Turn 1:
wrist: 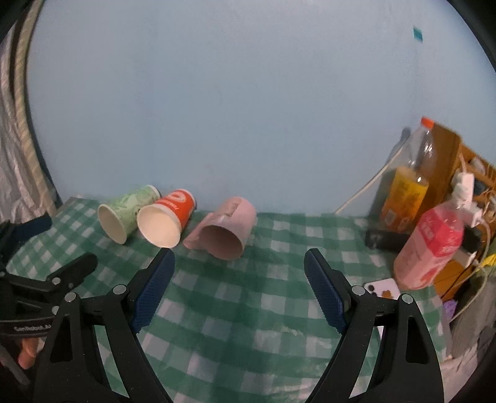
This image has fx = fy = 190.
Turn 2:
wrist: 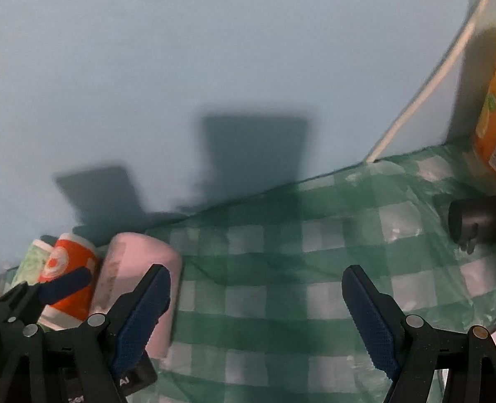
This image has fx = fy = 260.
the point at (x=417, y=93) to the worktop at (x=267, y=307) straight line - 21 centimetres
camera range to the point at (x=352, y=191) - 21 centimetres
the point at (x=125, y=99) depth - 15 centimetres
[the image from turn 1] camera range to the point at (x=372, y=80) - 23 centimetres
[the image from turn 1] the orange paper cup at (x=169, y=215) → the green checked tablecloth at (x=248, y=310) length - 19 centimetres
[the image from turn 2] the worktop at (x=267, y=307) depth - 19 centimetres
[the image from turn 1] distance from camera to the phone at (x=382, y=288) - 23 centimetres
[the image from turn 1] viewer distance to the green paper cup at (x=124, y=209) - 30 centimetres
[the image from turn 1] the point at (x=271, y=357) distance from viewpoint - 17 centimetres
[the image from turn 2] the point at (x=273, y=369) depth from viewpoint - 16 centimetres
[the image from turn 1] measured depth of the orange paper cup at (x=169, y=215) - 29 centimetres
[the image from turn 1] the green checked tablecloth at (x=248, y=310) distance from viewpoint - 23 centimetres
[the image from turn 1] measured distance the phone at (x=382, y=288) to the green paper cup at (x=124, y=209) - 47 centimetres
